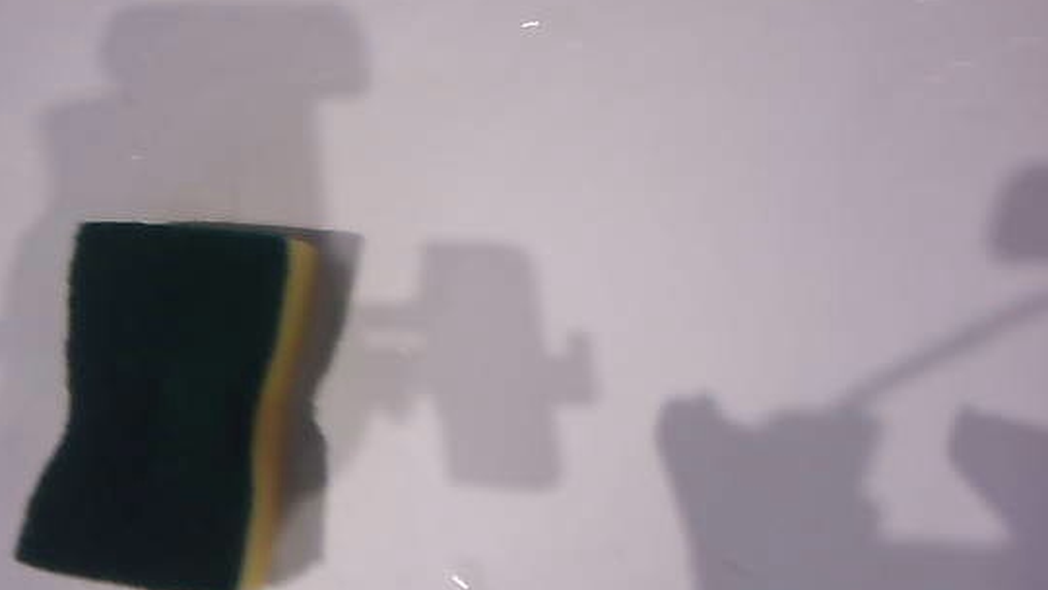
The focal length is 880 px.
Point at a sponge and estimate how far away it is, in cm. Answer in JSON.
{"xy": [158, 495], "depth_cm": 25.2}
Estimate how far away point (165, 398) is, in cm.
25.6
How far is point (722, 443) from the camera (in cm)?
24.4
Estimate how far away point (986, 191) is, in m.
0.243
